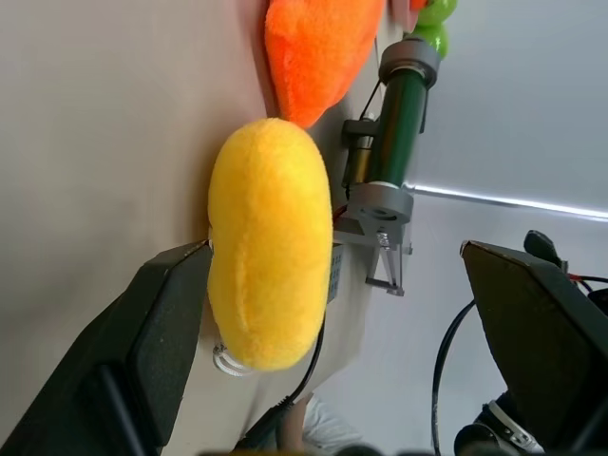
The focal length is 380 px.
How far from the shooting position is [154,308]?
0.218 feet

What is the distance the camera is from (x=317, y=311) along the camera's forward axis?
147mm

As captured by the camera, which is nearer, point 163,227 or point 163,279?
point 163,279

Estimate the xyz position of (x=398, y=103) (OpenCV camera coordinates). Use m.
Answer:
(0.059, -0.078, 0.231)

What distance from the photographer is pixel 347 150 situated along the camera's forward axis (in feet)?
1.151

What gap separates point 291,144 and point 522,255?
0.253 feet

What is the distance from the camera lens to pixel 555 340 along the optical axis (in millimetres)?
67

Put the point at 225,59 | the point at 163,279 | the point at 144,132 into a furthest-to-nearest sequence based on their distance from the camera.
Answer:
the point at 225,59 → the point at 144,132 → the point at 163,279

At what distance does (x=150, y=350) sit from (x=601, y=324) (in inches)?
3.06

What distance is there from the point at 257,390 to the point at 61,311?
17.7cm

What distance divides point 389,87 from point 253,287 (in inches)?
6.72

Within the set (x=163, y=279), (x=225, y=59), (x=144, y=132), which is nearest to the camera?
(x=163, y=279)

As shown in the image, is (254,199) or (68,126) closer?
(68,126)

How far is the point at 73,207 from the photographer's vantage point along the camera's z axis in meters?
0.087

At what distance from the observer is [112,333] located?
6.1 centimetres

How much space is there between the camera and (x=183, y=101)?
11.9cm

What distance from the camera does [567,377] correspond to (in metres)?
0.065

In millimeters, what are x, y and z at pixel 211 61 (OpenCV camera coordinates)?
(-32, -58, 129)

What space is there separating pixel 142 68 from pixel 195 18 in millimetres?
30

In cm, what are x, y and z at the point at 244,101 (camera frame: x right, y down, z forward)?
(-2.4, -5.3, 15.5)

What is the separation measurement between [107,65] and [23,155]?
3.1 centimetres

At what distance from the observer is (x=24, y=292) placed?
7.9cm

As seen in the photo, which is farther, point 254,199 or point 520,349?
point 254,199
